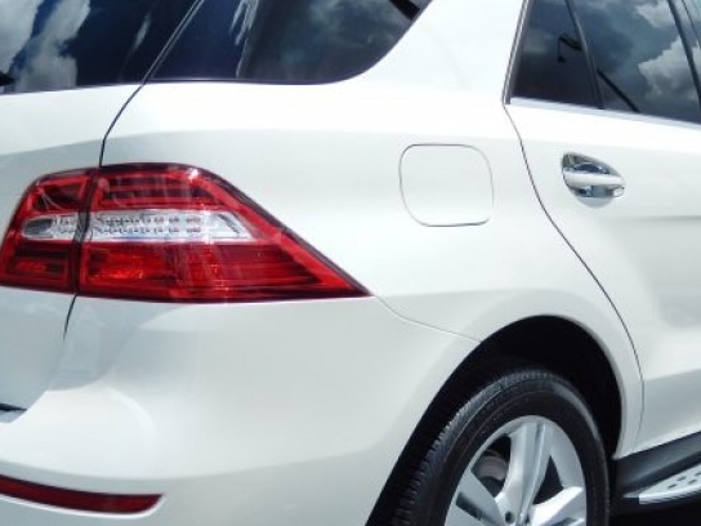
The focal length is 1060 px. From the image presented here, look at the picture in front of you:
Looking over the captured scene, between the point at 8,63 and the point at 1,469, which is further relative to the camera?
the point at 8,63

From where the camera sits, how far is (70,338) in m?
1.91

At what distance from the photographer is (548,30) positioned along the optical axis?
8.71ft

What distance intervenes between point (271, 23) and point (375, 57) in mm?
249

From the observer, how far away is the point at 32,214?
6.50 feet

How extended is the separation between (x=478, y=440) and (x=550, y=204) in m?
0.57

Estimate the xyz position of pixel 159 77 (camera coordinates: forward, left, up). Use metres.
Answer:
(1.96, 0.36, 0.34)

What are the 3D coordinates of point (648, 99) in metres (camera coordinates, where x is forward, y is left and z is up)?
(2.95, -0.84, 0.46)

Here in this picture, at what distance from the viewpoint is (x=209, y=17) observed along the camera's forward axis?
2.03 meters

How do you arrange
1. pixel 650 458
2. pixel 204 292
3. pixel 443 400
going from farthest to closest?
pixel 650 458 > pixel 443 400 > pixel 204 292

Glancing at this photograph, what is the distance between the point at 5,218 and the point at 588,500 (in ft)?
4.86

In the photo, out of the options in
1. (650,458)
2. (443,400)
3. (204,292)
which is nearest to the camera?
(204,292)

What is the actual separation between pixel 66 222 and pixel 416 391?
2.40 feet

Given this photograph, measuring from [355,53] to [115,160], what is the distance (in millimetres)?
575

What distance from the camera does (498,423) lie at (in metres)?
2.25

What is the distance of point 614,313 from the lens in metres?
2.56

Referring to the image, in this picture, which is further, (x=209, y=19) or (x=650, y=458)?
(x=650, y=458)

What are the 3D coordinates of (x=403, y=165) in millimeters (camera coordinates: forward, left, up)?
(2103, -107, 194)

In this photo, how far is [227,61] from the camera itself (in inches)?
78.5

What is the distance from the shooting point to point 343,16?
2189mm

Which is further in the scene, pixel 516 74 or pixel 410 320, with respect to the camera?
pixel 516 74

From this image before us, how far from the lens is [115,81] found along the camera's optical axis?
2010 mm

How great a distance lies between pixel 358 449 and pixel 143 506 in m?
0.41
